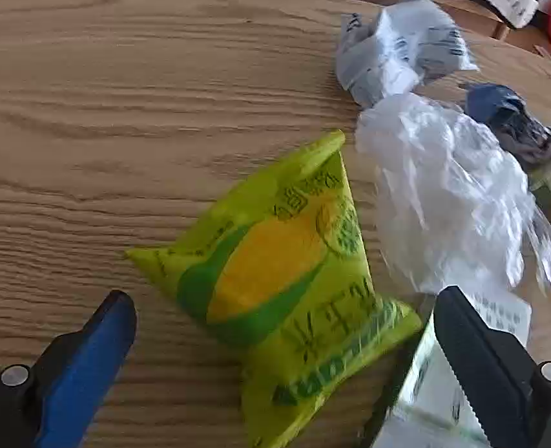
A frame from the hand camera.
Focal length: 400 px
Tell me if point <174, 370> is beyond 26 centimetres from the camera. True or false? false
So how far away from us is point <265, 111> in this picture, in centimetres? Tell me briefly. The range from the camera to point <265, 111> is 20.9 centimetres.
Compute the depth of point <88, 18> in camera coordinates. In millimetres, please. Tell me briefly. In camera coordinates, point <88, 18> has a depth of 230 millimetres.
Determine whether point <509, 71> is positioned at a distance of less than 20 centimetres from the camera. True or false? false
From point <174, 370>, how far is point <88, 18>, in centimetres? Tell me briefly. The distance from point <174, 370> to point <88, 18> is 23.9 centimetres.
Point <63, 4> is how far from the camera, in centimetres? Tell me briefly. From the lens, point <63, 4> is about 23.5 centimetres away.
